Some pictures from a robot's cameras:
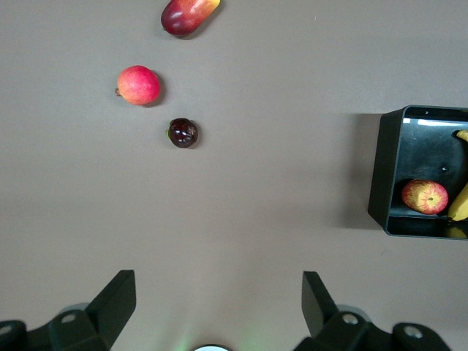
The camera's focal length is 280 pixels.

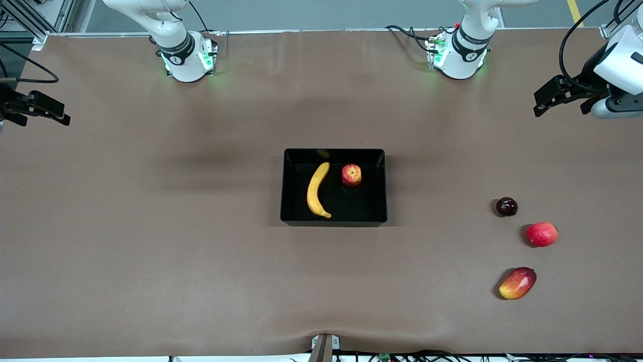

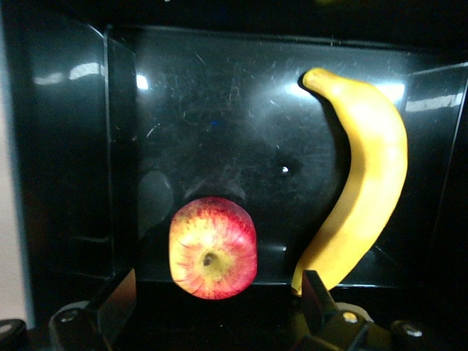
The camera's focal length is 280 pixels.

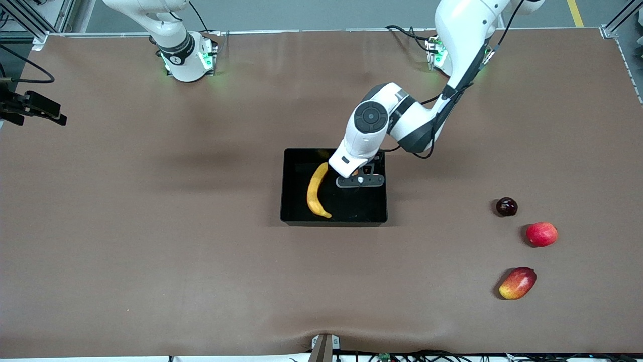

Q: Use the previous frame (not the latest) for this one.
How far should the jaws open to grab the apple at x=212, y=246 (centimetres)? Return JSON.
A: {"estimate_cm": 6.0}
